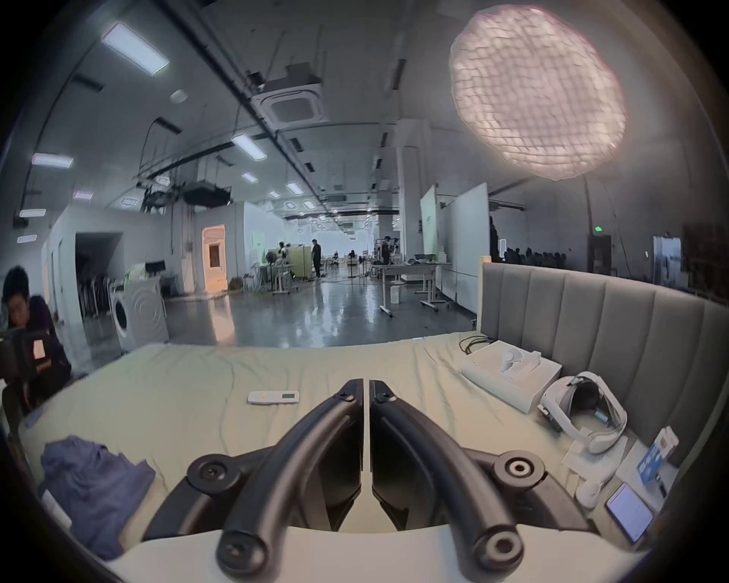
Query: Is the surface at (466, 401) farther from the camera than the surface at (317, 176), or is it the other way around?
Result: the surface at (317, 176)
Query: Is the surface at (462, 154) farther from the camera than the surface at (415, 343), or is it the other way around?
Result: the surface at (462, 154)
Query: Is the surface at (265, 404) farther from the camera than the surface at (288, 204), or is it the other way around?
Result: the surface at (288, 204)
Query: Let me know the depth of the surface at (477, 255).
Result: about 2.67 metres
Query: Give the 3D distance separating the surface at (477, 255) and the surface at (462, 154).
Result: about 4.20 metres
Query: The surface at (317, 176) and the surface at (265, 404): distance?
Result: about 6.90 metres
